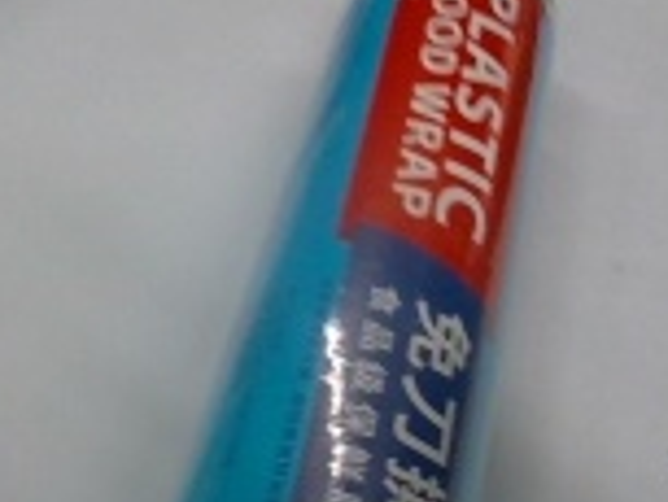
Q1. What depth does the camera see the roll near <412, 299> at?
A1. I'd say 19.2 cm.

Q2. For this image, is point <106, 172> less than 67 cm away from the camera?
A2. yes

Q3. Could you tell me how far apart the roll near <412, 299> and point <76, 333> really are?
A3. About 9.9 cm.

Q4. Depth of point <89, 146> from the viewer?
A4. 28.0 cm from the camera.

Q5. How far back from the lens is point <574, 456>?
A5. It's about 23.9 cm away.

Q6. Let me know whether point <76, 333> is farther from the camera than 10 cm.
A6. yes

